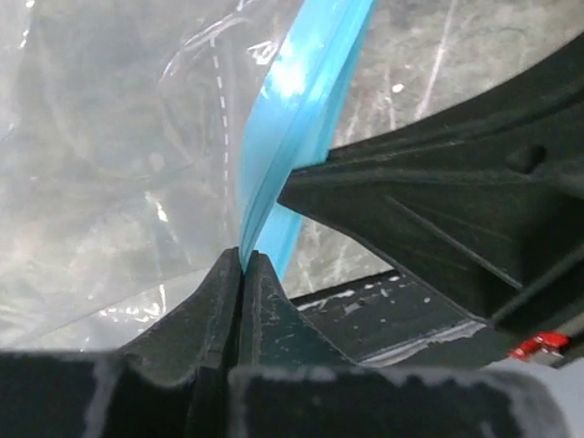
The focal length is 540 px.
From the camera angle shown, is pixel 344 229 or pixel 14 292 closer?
pixel 344 229

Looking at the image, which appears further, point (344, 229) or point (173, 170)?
point (173, 170)

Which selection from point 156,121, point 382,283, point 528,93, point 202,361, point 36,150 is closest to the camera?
point 202,361

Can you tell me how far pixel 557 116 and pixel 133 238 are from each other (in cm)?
24.7

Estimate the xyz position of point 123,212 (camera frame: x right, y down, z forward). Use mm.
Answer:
(-99, -4, 308)

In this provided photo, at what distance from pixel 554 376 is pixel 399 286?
0.234 m

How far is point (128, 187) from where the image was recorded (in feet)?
0.998

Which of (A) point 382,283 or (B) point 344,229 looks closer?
(B) point 344,229

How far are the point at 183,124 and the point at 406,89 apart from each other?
6.10 inches

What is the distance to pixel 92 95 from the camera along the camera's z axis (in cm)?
28.1

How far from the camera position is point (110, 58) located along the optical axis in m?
0.279

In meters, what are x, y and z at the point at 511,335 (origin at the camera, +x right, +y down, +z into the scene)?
(0.066, 0.035, 0.165)

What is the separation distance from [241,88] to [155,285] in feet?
0.433

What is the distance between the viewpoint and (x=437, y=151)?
148 mm

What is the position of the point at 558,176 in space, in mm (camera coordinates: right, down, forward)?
(61, -10, 124)

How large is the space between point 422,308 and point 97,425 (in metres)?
0.418

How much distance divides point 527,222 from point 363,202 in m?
0.047

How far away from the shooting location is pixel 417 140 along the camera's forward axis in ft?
0.507

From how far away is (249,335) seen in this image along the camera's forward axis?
3.42 inches

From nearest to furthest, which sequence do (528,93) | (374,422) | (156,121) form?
(374,422) < (528,93) < (156,121)

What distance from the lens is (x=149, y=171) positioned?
307 mm

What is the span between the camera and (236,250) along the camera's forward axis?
0.463ft

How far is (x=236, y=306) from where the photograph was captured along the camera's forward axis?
0.104 metres
